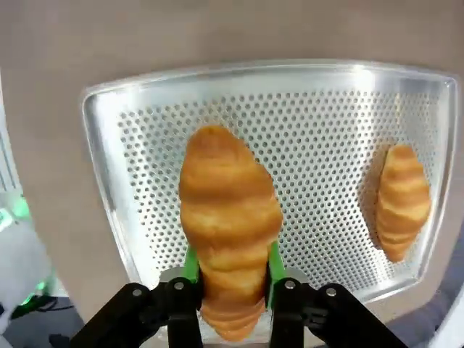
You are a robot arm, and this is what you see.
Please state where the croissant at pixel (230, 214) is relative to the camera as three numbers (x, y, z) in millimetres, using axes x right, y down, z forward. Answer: (-1, 15, 113)
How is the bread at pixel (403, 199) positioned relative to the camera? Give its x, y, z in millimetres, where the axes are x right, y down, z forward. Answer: (171, 20, 224)
